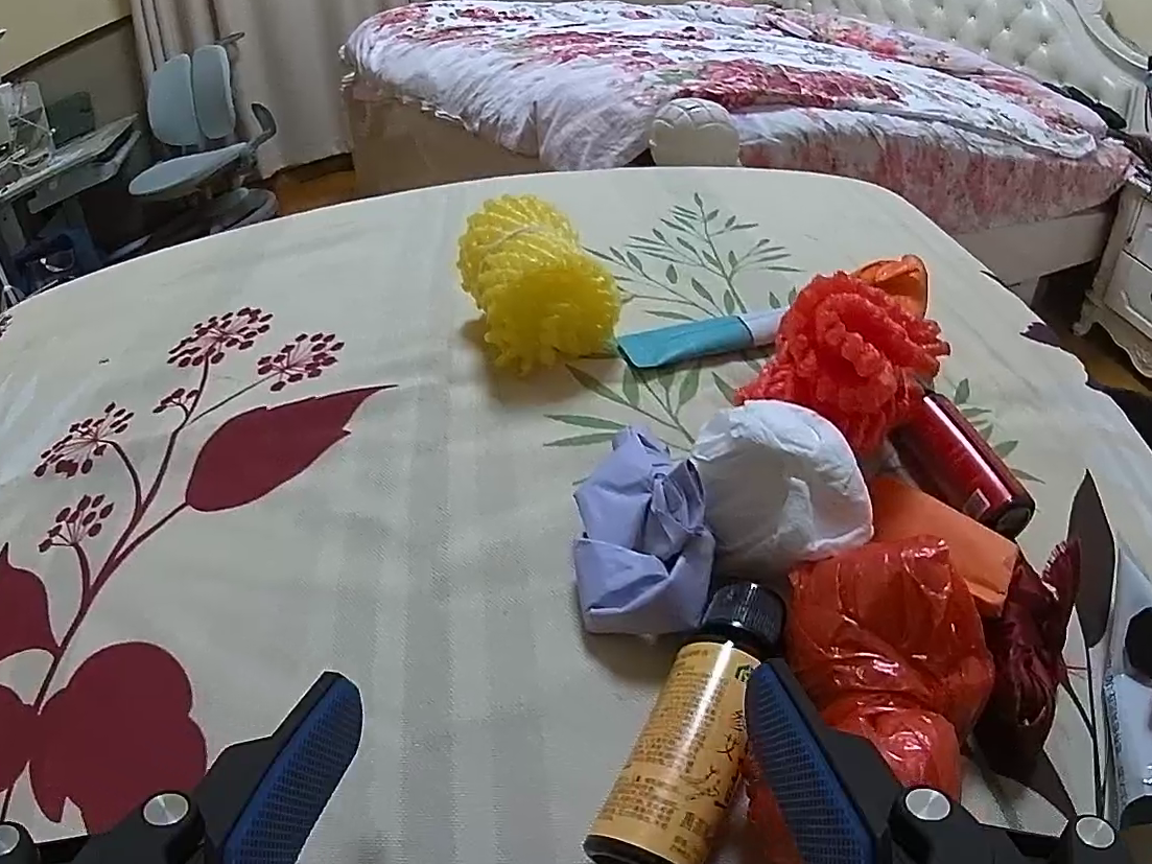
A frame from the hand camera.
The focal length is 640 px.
Prompt: If the robot was trying to centre the small red bottle located at (945, 454), did its aim overshoot to the right?
Response: no

Prompt: If I put my fingers on the right side of the small red bottle located at (945, 454), from the camera's view, are they between the small red bottle located at (945, 454) and the yellow spiky roll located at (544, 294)?
Response: no

Prompt: After applying np.flipud to the image, which would appear higher, the yellow spiky roll or the small red bottle located at (945, 454)?
Response: the small red bottle

